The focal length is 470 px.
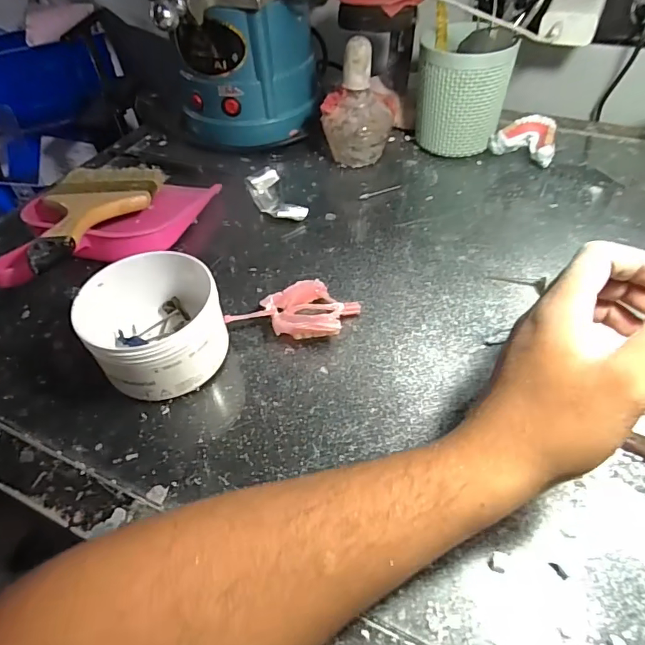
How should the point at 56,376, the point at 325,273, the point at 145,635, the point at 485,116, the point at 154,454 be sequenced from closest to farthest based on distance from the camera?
the point at 145,635
the point at 154,454
the point at 56,376
the point at 325,273
the point at 485,116

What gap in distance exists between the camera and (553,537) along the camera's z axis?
0.257m

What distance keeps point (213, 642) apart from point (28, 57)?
85.7 cm

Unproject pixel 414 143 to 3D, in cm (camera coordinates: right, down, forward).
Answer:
(10.9, -21.3, 56.0)

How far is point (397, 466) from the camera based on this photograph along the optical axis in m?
0.219

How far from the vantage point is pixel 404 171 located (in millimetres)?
520

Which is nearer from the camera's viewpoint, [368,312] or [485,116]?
[368,312]

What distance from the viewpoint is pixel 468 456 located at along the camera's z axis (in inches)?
8.51

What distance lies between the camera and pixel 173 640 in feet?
0.598

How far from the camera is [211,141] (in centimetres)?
58.5

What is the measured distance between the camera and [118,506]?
28.4cm

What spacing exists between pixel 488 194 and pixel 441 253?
11.3 cm

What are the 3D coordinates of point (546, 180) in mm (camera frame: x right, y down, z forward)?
(236, -150, 498)

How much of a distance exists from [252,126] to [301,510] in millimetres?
472

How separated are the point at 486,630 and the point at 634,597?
77 mm

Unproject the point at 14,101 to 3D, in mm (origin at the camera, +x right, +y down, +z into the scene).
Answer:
(-481, -345, 736)

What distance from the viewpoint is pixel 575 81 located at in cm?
57.3

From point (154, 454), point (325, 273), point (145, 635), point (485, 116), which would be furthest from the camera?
point (485, 116)

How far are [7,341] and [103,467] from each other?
0.512ft

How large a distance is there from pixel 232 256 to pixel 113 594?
30.0 cm

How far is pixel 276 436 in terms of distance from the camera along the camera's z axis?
30.7 cm

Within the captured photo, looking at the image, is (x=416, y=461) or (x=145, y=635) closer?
(x=145, y=635)

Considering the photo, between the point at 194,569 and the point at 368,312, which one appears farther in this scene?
the point at 368,312
